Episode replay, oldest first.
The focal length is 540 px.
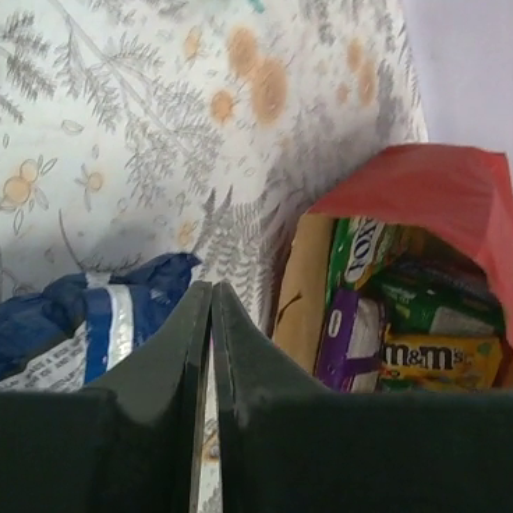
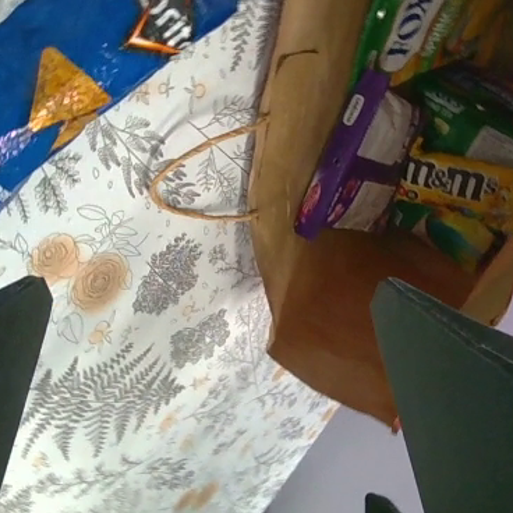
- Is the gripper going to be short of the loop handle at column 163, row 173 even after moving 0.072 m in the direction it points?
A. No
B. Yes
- B
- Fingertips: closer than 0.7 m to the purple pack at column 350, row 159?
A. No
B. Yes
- B
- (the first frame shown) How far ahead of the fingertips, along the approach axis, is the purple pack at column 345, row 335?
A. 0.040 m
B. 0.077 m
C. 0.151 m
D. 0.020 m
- C
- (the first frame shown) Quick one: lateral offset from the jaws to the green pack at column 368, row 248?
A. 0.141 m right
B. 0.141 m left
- A
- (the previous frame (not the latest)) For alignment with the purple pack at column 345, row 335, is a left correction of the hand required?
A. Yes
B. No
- B
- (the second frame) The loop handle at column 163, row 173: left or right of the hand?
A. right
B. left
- B
